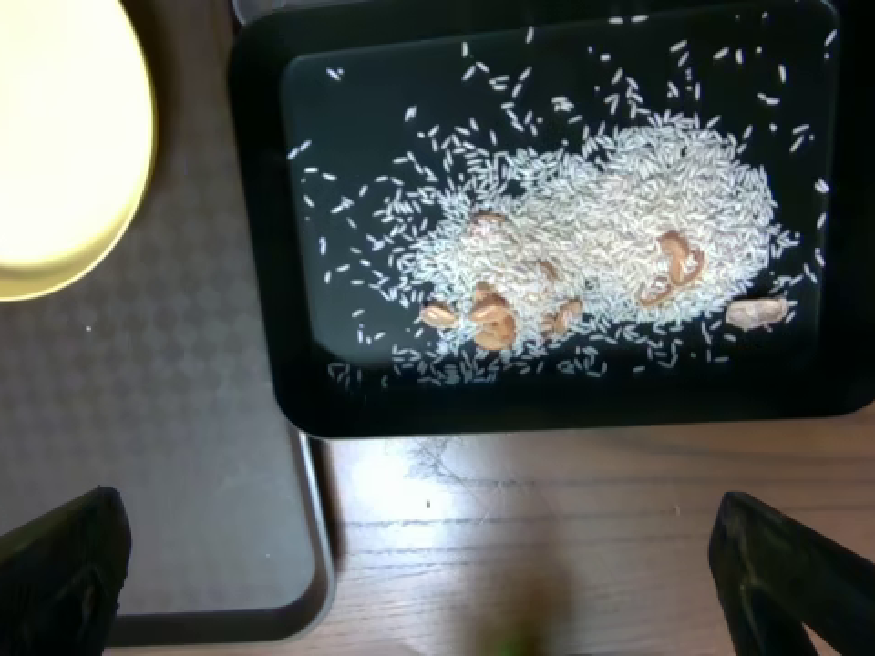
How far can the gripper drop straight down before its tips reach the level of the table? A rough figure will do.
21 cm
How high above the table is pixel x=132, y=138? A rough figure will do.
0 cm
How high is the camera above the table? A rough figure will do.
29 cm
